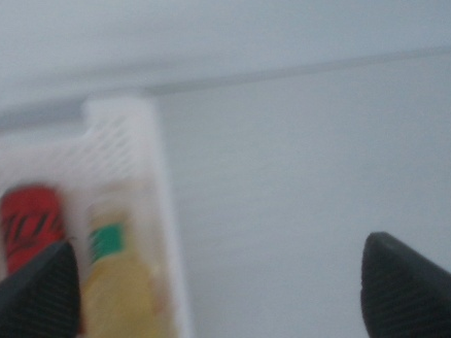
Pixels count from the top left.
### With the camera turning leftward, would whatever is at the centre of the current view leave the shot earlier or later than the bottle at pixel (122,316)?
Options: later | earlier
earlier

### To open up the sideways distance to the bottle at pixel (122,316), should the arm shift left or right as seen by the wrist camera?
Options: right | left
right

